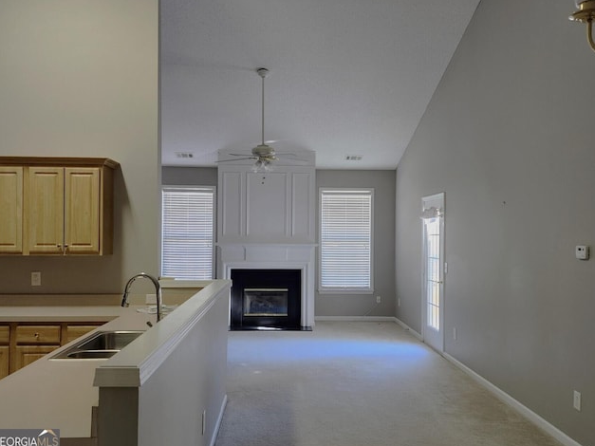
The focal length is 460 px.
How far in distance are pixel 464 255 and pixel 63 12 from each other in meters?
4.53

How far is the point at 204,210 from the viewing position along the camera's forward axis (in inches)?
314

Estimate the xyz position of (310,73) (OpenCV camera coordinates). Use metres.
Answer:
(0.16, -1.84, 5.68)

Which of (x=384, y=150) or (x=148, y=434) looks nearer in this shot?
(x=148, y=434)

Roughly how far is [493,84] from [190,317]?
152 inches

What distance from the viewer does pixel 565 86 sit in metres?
3.39

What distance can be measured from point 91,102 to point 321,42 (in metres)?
2.61

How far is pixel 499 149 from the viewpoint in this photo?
4.39m

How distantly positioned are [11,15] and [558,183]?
14.8 feet

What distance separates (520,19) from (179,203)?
19.0ft

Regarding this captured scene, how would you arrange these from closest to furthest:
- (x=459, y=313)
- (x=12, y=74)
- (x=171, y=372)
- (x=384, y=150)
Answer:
(x=171, y=372) → (x=12, y=74) → (x=459, y=313) → (x=384, y=150)

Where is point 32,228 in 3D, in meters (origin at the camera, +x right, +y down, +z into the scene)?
(-2.05, 0.04, 3.57)

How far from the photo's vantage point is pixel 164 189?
794 cm

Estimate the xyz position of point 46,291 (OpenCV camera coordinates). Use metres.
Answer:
(-2.08, 0.57, 3.81)

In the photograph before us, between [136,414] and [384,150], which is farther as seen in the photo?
[384,150]

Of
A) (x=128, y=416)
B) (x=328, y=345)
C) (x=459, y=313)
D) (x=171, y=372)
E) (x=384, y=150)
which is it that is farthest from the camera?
(x=384, y=150)

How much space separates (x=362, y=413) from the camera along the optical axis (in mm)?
3875

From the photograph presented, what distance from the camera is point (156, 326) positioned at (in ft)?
6.12

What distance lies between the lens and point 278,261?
7571 mm

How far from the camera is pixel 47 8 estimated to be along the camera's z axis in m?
3.76

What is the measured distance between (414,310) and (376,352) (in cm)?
138

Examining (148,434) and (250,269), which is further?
(250,269)

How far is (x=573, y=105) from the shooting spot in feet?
10.8
